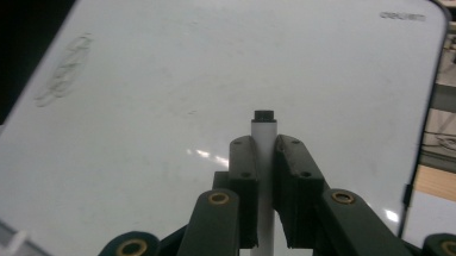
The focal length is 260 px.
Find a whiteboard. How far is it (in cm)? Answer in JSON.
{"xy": [158, 74], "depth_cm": 25.0}
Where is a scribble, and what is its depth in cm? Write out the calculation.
Location: (55, 91)
Endpoints: (45, 105), (89, 36)
Size in the image = √((89 − 45)² + (105 − 36)²) = 82 px
Real size ≈ 9.4 cm
Depth = focal length × real size ÷ size in the image = 260 × 9.4 ÷ 82 = 29.8 cm
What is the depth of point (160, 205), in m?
0.205
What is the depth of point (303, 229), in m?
0.079
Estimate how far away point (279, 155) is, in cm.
9.7
